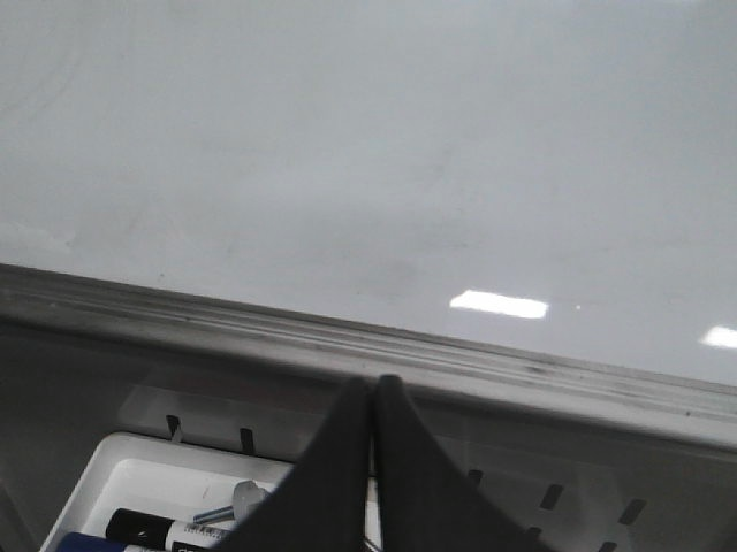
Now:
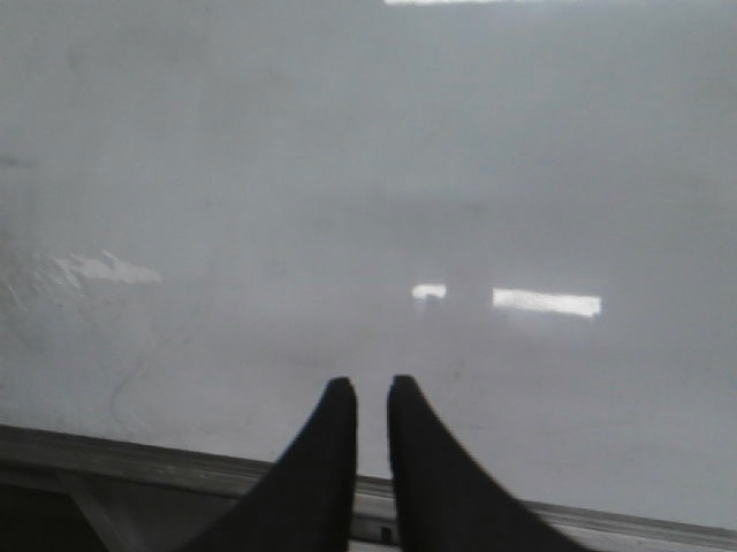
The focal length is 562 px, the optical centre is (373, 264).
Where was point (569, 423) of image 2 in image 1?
[578, 239]
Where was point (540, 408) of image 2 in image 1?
[540, 217]
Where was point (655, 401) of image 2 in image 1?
[701, 210]
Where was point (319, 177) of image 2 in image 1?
out of view
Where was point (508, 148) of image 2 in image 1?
out of view
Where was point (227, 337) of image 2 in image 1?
[97, 101]
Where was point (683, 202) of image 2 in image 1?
out of view
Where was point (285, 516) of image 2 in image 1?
on the gripper
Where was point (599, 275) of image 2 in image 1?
[639, 28]
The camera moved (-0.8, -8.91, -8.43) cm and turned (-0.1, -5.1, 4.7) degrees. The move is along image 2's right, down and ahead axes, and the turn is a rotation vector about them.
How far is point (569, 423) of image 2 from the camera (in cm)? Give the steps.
Same point in image 1: (578, 239)
Lens distortion: small
With the camera's turn undone = (578, 239) rotated by (0.1, 5.1, -4.7) degrees = (634, 218)
Parallax in y = 218 - 423 = -205 px
Pixels from centre = 218 - 264 = -46 px
Depth = (focal length * move down - pixels from centre * move ahead) / parallax = (562 * (-8.91) - (-46) * (-8.43)) / (-205) = (-5007.42 - 387.78) / (-205) = -5395.2 / (-205) = 26.3 cm
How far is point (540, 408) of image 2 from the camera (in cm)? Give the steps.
Same point in image 1: (540, 217)
Lens distortion: small
With the camera's turn undone = (540, 217) rotated by (0.1, 5.1, -4.7) degrees = (591, 198)
Parallax in y = 198 - 408 = -210 px
Pixels from centre = 198 - 264 = -66 px
Depth = (focal length * move down - pixels from centre * move ahead) / parallax = (562 * (-8.91) - (-66) * (-8.43)) / (-210) = (-5007.42 - 556.38) / (-210) = -5563.8 / (-210) = 26.5 cm
